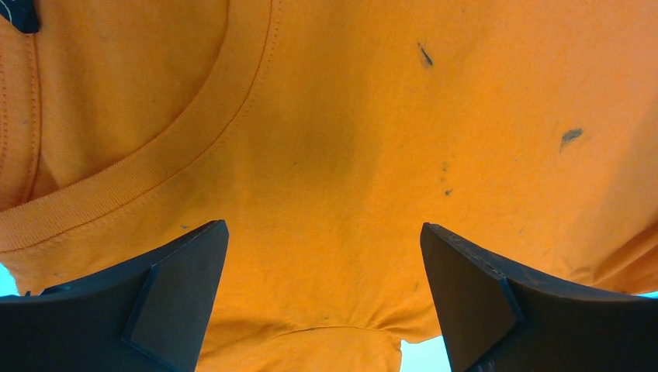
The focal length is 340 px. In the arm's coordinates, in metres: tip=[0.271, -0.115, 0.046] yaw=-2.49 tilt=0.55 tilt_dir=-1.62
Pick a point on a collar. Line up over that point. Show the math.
Collar: at (147, 167)
Where the gripper would land: (298, 193)
Offset right in the picture ≈ -0.067 m
Offset up in the picture ≈ 0.026 m
Picture right, in the arm's axes = (cos(yaw), sin(yaw)) = (cos(-2.49), sin(-2.49)) = (-0.795, -0.606)
Picture up, in the arm's axes = (-sin(yaw), cos(yaw)) = (0.606, -0.795)
Move = offset right * picture right + offset up * picture up = -0.067 * (-0.795, -0.606) + 0.026 * (0.606, -0.795) = (0.069, 0.020) m
New position = tip + move = (0.271, -0.115) + (0.069, 0.020) = (0.340, -0.095) m
Distance to move = sqrt(0.069^2 + 0.020^2) = 0.072 m
Already lined up (within 0.02 m)? 0.072 >= 0.02, so no
